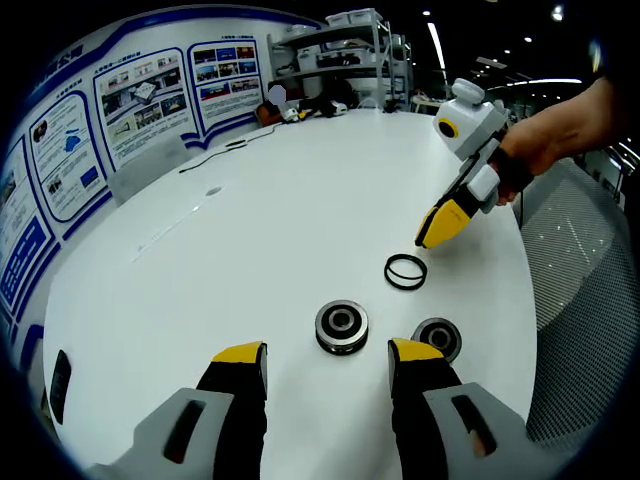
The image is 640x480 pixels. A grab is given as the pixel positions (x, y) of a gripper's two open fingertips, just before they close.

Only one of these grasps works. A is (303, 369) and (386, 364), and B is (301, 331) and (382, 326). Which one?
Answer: B

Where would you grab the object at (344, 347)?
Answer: [[304, 331], [379, 324]]

